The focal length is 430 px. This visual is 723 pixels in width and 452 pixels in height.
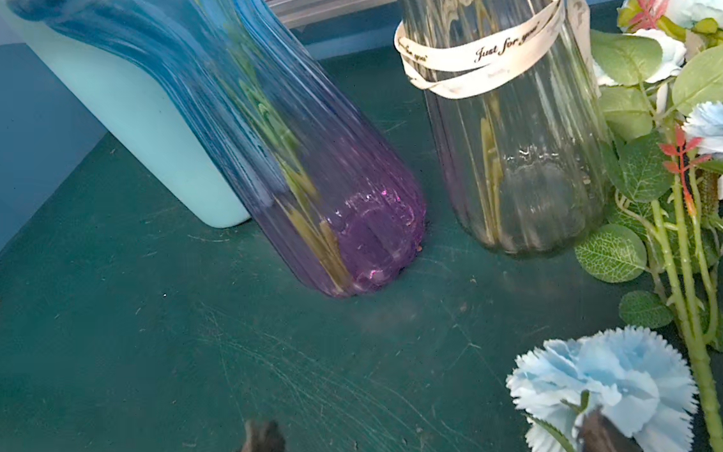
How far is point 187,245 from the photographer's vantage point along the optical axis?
458 mm

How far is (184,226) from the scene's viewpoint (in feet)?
1.58

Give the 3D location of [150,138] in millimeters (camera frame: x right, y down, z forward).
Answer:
(-162, -65, 364)

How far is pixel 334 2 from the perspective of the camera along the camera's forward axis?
0.48 m

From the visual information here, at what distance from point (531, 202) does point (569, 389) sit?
93 millimetres

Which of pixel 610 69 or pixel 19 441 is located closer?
pixel 610 69

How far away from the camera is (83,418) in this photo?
0.38 m

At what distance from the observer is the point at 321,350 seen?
301mm

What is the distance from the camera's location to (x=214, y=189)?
39.7 cm

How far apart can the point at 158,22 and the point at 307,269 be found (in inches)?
6.00

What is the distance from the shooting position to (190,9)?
18.9 centimetres

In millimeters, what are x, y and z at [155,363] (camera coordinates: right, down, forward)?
(-161, 102, 375)

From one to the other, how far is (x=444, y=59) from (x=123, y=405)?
34.2cm

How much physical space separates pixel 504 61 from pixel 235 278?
29.4cm

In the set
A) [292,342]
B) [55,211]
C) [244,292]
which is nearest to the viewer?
[292,342]

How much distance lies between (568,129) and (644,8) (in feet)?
0.44

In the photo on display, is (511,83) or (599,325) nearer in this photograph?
(511,83)

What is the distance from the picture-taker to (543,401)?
173mm

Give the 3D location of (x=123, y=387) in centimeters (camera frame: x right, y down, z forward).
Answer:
(-18.4, 11.8, 37.7)

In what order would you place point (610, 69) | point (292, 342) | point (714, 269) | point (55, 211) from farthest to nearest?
1. point (55, 211)
2. point (292, 342)
3. point (610, 69)
4. point (714, 269)

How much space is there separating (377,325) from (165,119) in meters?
0.22

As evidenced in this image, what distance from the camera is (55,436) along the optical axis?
0.38m

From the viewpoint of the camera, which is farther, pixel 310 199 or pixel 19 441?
pixel 19 441
